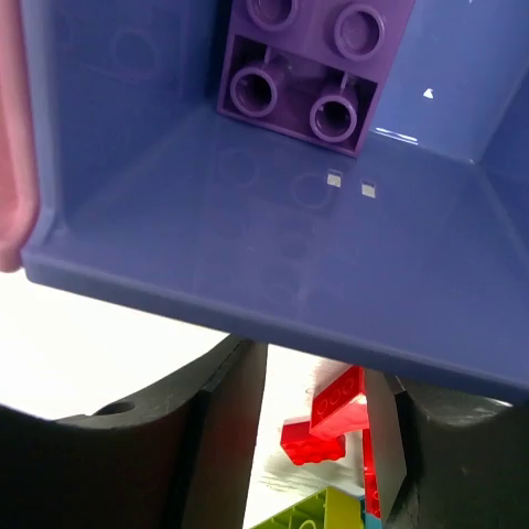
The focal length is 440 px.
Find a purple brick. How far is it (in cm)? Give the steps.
Location: (305, 66)
Opposite edges: (228, 27), (385, 79)
Size in pixels = √((385 − 228)² + (79 − 27)²) = 165 px
Actual size ≈ 3.3 cm
Depth = focal length × actual size ÷ size in pixels = 440 × 3.3 ÷ 165 = 8.8 cm
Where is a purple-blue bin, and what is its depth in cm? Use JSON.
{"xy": [305, 276], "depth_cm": 6.6}
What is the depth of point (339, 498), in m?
0.19
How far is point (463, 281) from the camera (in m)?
0.07
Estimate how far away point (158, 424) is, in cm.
5.7
